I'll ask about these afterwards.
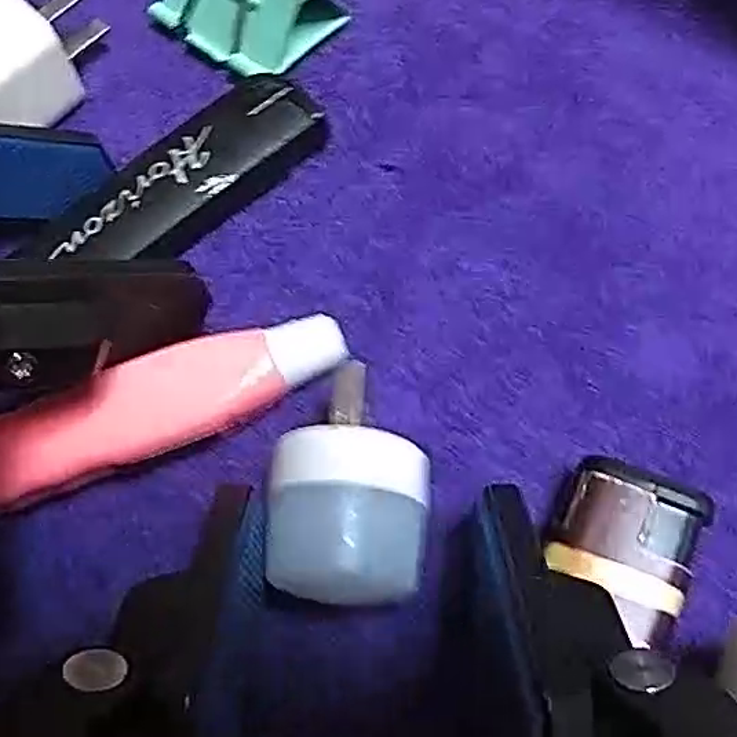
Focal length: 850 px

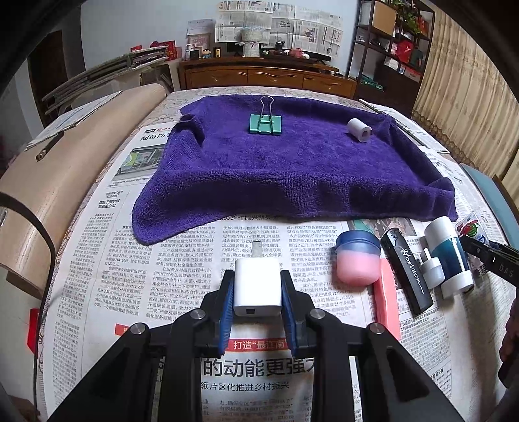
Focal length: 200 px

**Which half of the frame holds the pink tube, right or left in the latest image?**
right

